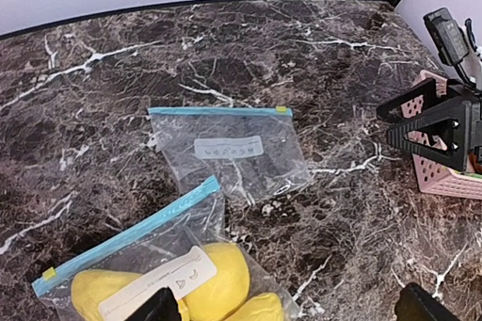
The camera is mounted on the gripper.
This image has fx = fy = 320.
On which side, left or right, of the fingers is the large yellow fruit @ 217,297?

left

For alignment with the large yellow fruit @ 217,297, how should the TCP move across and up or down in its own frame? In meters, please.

left by 0.059, down by 0.148

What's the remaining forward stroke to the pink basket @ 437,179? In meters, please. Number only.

0.325

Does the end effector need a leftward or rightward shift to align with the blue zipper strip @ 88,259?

left

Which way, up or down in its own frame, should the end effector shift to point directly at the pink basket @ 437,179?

down

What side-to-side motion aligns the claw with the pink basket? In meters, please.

right by 0.234

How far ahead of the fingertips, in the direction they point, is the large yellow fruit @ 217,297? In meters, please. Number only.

0.112

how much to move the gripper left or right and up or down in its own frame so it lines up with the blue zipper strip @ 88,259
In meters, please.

left by 0.191, down by 0.128

